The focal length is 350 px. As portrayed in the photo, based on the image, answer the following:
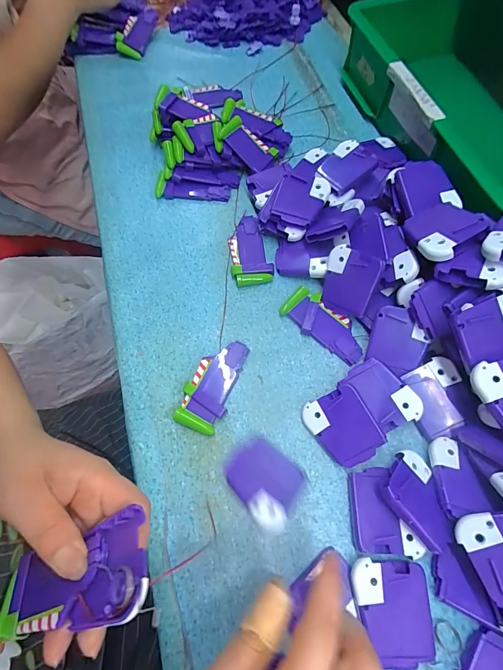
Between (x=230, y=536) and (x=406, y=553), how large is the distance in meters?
0.13

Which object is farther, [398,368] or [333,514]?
[398,368]

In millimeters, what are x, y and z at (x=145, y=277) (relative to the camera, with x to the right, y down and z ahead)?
(-115, -62, 381)

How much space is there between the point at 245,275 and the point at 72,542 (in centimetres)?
26.6

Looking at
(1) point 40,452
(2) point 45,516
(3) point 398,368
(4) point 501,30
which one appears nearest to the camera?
(2) point 45,516

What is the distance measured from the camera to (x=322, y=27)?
55.5 centimetres

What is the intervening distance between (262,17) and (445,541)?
2.259 feet

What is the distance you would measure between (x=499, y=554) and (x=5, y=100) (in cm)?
71.1

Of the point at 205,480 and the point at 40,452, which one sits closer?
the point at 40,452

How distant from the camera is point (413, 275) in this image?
317 mm

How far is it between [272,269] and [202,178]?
0.15 metres

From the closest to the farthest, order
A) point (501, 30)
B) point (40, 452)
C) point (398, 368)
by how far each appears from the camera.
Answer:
point (40, 452) → point (398, 368) → point (501, 30)

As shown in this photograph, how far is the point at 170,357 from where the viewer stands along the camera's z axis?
1.131ft

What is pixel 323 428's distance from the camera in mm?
300

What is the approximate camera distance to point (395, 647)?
237 millimetres

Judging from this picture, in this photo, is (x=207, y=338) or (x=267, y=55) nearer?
(x=207, y=338)

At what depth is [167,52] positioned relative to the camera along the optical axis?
556mm

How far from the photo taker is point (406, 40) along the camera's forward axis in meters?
0.48

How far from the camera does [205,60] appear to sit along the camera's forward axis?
0.53m

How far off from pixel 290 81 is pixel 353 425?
19.02 inches

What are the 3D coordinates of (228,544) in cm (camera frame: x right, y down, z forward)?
(-1.8, 16.6, 27.9)

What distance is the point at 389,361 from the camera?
0.33m

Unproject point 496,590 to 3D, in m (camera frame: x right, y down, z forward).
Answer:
(0.158, 0.165, 0.227)
